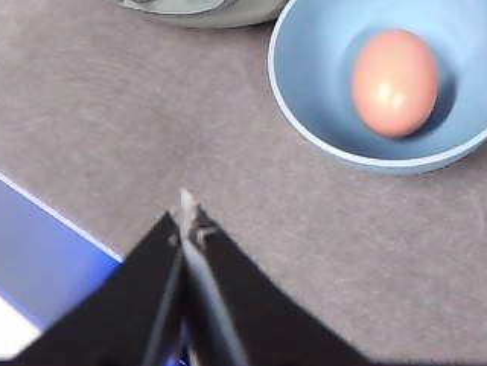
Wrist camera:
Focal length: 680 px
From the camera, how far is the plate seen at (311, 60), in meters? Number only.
0.370
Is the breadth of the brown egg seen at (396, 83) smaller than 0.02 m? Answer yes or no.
No.
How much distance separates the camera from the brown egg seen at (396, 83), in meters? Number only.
0.340
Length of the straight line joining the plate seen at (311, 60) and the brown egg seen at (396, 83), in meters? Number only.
0.049
